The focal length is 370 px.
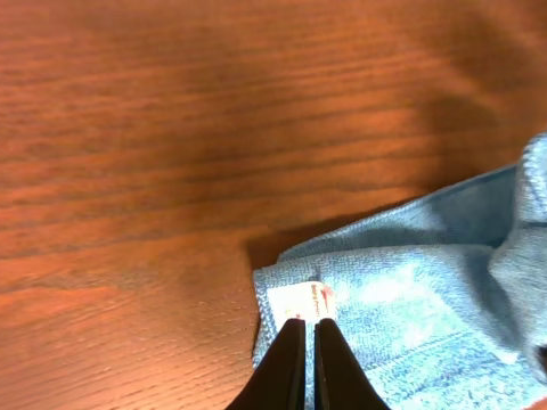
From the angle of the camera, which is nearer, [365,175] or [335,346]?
[335,346]

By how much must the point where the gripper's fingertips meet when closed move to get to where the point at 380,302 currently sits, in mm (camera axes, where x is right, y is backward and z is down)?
(47, -90, 16)

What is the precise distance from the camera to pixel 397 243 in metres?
0.20

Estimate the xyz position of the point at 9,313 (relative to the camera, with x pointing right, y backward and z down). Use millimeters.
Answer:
(-118, -177, 49)

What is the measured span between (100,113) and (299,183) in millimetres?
109

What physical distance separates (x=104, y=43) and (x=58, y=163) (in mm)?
68

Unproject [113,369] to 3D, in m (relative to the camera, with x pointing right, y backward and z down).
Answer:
(-0.074, -0.178, 0.076)

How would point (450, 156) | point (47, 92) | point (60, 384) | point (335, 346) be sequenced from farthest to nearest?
1. point (450, 156)
2. point (47, 92)
3. point (60, 384)
4. point (335, 346)

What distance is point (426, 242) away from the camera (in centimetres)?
20.7

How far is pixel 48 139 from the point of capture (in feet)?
0.63

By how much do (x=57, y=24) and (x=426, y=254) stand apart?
0.23m

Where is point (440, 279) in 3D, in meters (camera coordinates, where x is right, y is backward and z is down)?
(0.088, -0.186, 0.039)

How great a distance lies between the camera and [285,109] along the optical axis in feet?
0.69

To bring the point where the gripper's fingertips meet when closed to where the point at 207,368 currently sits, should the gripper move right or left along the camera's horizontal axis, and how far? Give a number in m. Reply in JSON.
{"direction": "left", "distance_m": 0.039}

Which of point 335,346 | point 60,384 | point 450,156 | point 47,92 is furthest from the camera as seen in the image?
point 450,156

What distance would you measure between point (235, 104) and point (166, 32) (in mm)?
55

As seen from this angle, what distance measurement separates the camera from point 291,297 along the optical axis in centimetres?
17.8

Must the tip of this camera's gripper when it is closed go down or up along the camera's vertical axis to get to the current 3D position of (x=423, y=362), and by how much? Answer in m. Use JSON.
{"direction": "down", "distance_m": 0.049}

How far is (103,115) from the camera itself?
0.20 m

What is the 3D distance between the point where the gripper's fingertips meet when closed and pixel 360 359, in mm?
104

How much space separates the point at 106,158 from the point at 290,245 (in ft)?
0.34

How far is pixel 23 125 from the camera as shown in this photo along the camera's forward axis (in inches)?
7.54

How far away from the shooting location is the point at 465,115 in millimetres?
228

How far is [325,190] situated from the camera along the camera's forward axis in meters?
0.21

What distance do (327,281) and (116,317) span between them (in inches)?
4.01

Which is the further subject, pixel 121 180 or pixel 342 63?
pixel 342 63

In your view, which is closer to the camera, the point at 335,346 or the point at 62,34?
the point at 335,346
